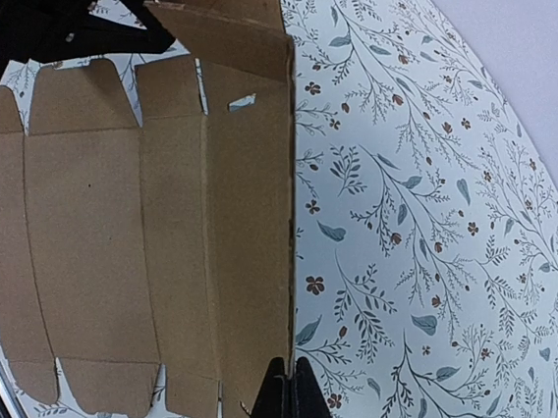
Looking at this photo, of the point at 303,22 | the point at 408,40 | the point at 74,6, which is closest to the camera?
the point at 74,6

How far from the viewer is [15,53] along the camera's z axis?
0.372 ft

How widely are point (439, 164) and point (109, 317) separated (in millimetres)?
356

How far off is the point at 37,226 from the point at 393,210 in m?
0.308

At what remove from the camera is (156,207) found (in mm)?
214

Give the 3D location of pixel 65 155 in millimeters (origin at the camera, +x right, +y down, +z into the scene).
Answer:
(-149, -36, 199)

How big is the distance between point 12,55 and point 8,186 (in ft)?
0.384

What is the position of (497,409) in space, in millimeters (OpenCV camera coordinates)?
(250, 235, 281)

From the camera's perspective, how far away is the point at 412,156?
0.340 metres

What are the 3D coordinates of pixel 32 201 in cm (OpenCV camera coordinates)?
(-17.5, -0.4, 19.4)

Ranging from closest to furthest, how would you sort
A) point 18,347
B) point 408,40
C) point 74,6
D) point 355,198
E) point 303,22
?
point 74,6 → point 18,347 → point 355,198 → point 303,22 → point 408,40

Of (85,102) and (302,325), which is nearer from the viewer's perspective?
(85,102)

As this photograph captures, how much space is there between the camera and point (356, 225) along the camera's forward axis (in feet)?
0.990

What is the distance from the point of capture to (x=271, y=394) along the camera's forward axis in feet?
0.238

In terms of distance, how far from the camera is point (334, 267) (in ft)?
0.938

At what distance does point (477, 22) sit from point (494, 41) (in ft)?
0.138

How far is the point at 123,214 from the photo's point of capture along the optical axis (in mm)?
212

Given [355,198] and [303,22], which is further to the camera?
[303,22]

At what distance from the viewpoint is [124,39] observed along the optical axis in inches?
6.11

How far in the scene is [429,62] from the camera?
0.397 meters

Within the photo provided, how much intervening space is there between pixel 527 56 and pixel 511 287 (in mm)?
335

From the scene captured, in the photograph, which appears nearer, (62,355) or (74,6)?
(74,6)

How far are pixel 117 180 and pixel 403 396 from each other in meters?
0.304
